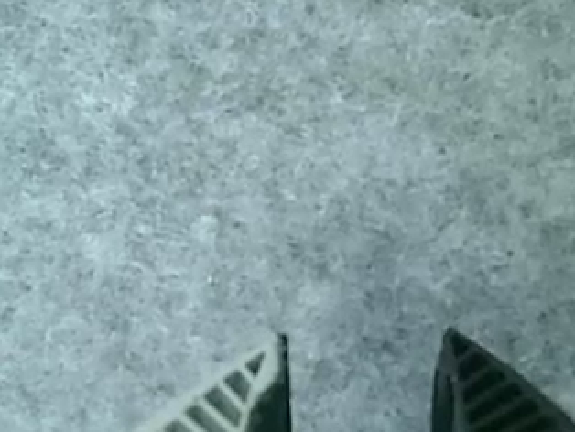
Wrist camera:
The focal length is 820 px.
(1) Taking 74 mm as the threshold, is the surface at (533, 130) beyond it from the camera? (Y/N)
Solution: Y.
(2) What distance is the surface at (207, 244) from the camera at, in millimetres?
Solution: 147 mm.
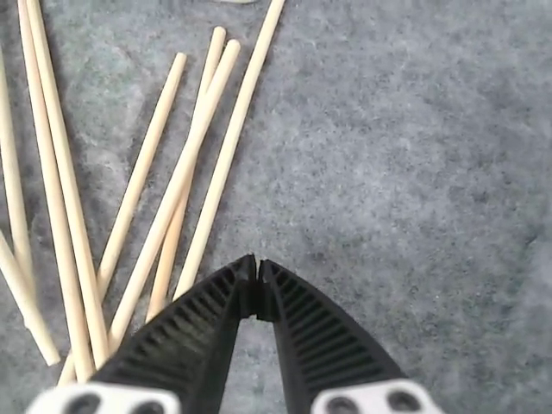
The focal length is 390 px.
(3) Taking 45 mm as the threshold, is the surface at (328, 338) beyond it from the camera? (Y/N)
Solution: Y.
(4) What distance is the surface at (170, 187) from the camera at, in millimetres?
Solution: 157 mm.
